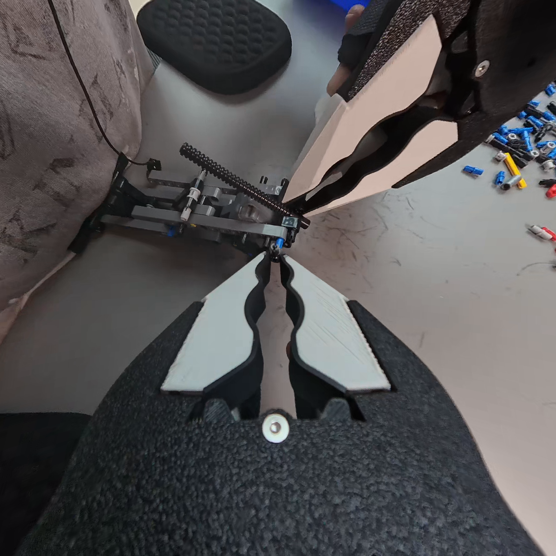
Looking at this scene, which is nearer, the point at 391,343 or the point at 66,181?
the point at 391,343

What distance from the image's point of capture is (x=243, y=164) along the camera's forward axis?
0.765 ft

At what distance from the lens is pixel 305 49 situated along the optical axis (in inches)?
10.99

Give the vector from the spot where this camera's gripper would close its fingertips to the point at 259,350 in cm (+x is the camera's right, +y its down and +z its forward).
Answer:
(-0.6, 3.9, -7.3)

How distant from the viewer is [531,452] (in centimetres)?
16.1

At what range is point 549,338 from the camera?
0.18 meters

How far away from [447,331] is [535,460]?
95 millimetres

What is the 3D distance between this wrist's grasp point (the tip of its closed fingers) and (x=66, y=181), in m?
0.17

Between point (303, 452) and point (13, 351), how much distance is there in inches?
9.98

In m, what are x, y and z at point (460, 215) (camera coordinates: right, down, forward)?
(0.168, -0.057, 0.214)

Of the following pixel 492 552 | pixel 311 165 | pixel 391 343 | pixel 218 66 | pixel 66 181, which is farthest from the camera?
pixel 218 66

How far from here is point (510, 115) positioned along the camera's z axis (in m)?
0.13

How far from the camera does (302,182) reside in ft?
0.47

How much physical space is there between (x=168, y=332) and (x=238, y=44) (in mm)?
326

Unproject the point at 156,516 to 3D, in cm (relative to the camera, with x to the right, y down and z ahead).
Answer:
(-2.1, 4.1, 4.0)

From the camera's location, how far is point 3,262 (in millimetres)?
153

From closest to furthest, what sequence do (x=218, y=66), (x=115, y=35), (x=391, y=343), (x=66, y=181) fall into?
(x=391, y=343) < (x=66, y=181) < (x=115, y=35) < (x=218, y=66)

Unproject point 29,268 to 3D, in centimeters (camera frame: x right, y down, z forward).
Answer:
(-18.4, -0.7, 17.3)

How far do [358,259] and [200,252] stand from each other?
0.14 metres

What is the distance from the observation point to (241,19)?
266 mm

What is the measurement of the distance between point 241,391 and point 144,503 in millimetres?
32

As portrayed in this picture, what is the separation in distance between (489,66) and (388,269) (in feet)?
0.43

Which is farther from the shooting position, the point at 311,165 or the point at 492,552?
the point at 311,165

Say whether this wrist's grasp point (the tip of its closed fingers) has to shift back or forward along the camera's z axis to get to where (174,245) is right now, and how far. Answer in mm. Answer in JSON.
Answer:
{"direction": "forward", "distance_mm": 56}

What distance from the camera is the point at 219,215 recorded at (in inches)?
6.82

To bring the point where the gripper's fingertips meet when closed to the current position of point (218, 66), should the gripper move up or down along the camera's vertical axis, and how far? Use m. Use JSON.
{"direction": "up", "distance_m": 0.210}

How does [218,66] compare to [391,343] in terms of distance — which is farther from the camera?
[218,66]
